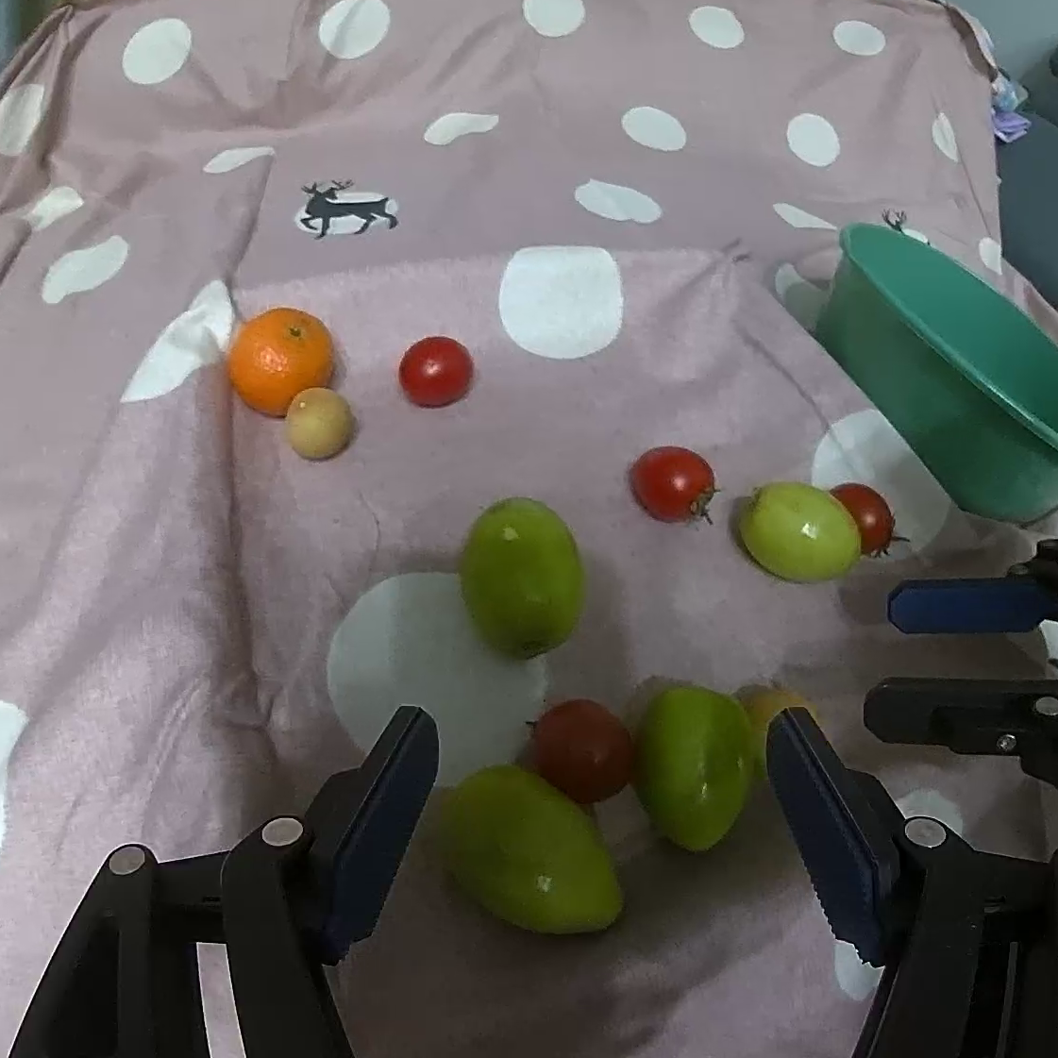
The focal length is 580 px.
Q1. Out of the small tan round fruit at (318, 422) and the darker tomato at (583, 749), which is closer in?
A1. The darker tomato.

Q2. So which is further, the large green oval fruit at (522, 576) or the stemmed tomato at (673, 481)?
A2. The stemmed tomato.

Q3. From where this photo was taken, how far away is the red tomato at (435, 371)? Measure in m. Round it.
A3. Around 0.21 meters.

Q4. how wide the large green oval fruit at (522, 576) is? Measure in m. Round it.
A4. Around 0.04 meters.

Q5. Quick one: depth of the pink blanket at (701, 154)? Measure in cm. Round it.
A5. Around 48 centimeters.

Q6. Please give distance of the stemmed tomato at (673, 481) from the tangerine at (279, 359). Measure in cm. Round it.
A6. Around 15 centimeters.

